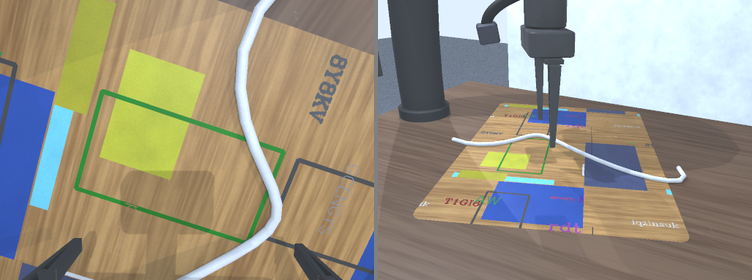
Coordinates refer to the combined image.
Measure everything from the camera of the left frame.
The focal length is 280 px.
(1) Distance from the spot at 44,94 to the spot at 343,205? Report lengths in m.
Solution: It's about 0.186 meters.
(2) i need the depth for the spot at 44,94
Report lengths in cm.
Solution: I'd estimate 16.2 centimeters.
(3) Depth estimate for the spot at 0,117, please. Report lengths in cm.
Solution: Estimated at 16.5 centimeters.
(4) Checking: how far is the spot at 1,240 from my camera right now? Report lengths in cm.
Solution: It's about 17.8 centimeters away.
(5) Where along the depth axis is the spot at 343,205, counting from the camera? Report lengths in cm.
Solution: Maybe 16.4 centimeters.
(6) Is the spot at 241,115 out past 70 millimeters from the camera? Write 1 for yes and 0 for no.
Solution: 1
